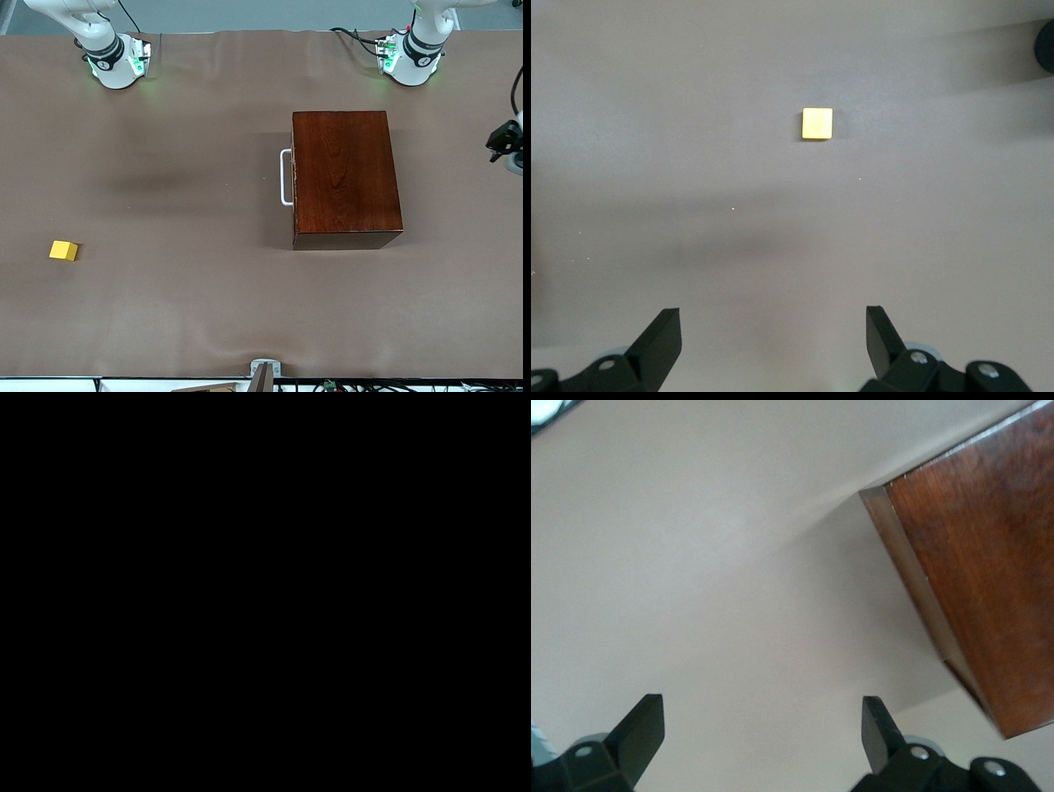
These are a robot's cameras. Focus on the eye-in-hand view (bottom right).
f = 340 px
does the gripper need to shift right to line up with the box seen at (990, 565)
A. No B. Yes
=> B
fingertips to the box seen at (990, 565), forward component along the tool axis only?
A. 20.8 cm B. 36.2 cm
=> A
